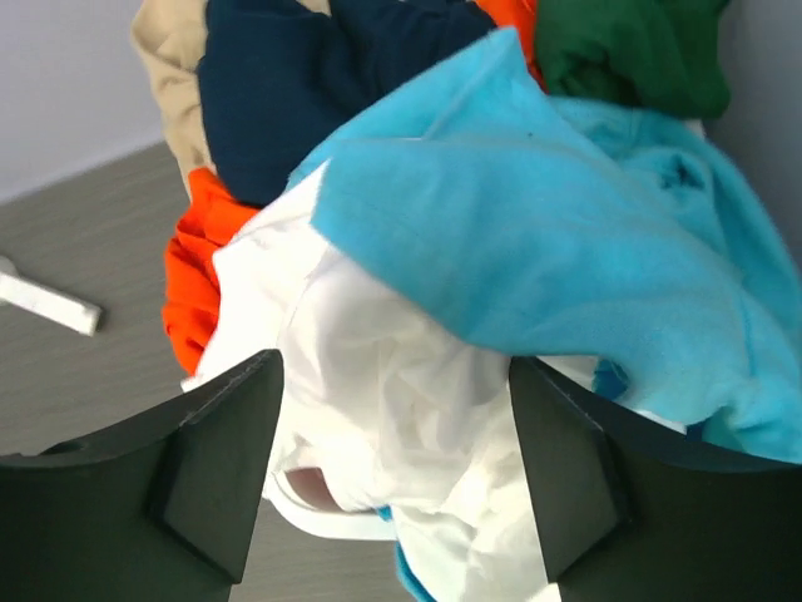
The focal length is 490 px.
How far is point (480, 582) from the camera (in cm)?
22.6
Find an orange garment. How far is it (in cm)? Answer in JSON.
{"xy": [216, 216], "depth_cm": 31.8}
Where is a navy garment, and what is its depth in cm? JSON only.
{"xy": [288, 72], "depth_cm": 24.1}
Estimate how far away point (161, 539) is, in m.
0.075
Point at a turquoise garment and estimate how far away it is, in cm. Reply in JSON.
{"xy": [553, 226], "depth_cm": 15.8}
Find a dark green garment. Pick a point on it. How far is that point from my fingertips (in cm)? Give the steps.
Where the fingertips would meet: at (393, 360), depth ~ 14.9 cm
Dark green garment: at (630, 53), depth ~ 25.5 cm
Forward = object depth - fingertip depth = 25.5 - 14.9 = 10.6 cm
Right of the fingertips ~ 12.2 cm
Down from the fingertips ~ -14.8 cm
Straight-line distance = sqrt(forward**2 + right**2 + down**2) = sqrt(10.6**2 + 12.2**2 + (-14.8)**2) = 21.9 cm
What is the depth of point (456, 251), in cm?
15.4
